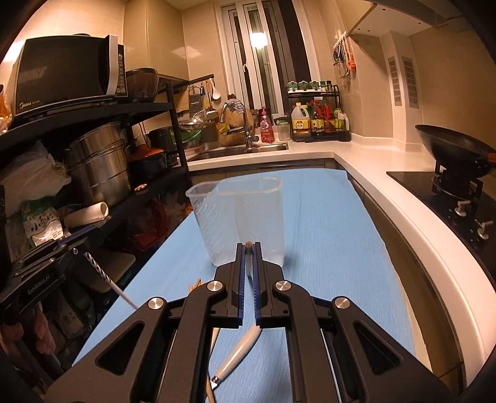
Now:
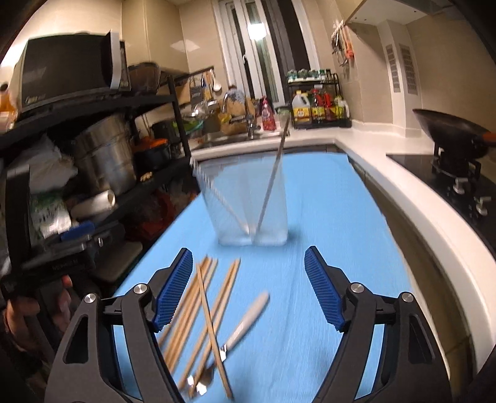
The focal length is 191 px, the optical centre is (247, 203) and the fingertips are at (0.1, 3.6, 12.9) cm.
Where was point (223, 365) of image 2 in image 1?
[213, 396]
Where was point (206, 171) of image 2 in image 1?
[200, 190]
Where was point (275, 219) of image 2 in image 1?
[271, 243]
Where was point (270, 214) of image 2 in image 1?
[266, 236]
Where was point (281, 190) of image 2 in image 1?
[278, 210]
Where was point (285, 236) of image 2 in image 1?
[281, 260]
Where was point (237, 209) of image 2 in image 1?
[232, 230]
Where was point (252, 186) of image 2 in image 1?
[248, 205]
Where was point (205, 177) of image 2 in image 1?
[198, 197]
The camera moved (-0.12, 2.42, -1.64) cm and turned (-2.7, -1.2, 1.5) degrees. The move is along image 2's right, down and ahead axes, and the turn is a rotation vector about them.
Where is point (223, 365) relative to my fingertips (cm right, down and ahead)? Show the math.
Same point in image 1: (213, 396)
Lens distortion: too large to triangulate
Depth ≈ 16.0 cm
Right of the camera ≈ -2.9 cm
Down from the camera ≈ 19.0 cm
Offset = (right, down, depth) - fingertips = (-2.9, 19.0, 16.0) - (0.1, 3.6, 12.9) = (-3.0, 15.4, 3.1) cm
Between the fingers? no
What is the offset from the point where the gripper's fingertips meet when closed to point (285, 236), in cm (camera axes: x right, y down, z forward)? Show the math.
Same point in image 1: (281, 260)
Lens distortion: too large to triangulate
Depth ≈ 34.1 cm
Right of the camera ≈ 6.8 cm
Down from the camera ≈ 6.1 cm
Offset = (right, down, depth) - fingertips = (6.8, 6.1, 34.1) - (0.1, 3.6, 12.9) = (6.7, 2.5, 21.2) cm
Between the fingers? no
